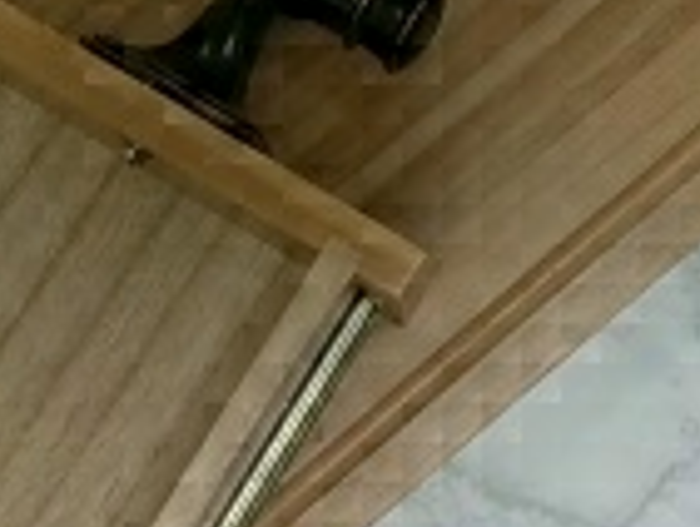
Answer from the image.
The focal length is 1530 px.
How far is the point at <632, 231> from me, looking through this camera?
0.427 m
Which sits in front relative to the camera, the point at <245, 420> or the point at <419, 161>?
the point at <245, 420>
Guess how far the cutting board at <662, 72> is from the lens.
0.429 m
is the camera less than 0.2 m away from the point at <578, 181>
no
